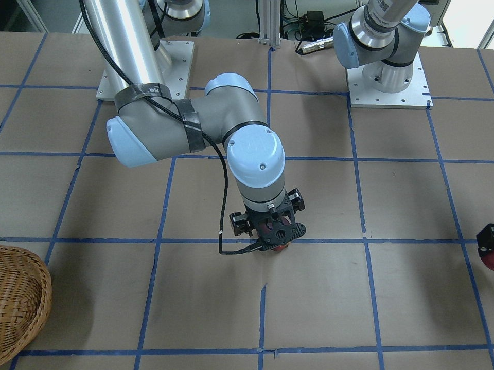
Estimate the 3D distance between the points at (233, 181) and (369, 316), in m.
0.46
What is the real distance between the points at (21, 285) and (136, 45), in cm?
59.6
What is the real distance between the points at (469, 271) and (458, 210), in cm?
15.8
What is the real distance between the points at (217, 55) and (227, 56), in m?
0.03
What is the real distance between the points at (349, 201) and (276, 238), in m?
0.38
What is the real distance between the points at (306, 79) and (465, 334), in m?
0.81
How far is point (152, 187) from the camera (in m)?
0.91
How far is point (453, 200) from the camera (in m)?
0.93
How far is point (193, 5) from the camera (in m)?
0.91
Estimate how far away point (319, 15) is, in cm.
228.7
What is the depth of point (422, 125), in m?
1.05
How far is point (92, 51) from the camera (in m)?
1.15
